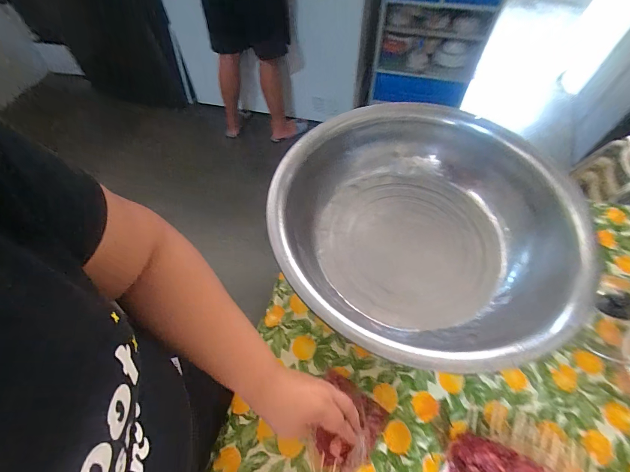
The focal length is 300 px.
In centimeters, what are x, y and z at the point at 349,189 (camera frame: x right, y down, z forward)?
(9.1, -12.1, 78.9)

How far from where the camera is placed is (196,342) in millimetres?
360

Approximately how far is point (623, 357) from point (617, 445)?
0.145m

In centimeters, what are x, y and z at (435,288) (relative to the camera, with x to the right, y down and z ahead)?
(26.5, 11.6, 66.1)

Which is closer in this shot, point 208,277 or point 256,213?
point 208,277

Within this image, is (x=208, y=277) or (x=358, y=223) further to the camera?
(x=358, y=223)

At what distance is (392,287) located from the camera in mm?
673

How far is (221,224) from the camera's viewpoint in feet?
5.117

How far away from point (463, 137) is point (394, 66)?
1.441m

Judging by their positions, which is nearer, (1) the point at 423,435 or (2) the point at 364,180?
(1) the point at 423,435

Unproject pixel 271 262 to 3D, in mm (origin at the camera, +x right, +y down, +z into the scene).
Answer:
(-222, 135, 1515)

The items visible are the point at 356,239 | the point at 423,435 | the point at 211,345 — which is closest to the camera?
the point at 211,345

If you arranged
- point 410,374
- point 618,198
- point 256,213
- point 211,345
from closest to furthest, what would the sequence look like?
1. point 211,345
2. point 410,374
3. point 618,198
4. point 256,213

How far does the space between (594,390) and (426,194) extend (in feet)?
1.644

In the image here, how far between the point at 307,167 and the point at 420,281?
360 millimetres

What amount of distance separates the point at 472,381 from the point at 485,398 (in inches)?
1.23

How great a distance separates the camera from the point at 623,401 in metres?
0.531

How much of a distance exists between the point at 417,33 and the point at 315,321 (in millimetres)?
1760

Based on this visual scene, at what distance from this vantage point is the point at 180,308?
0.356 metres

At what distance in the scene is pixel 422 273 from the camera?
686 millimetres

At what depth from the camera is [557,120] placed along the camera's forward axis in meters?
2.020

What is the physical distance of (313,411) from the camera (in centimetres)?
36.8

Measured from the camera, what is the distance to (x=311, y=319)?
0.616m
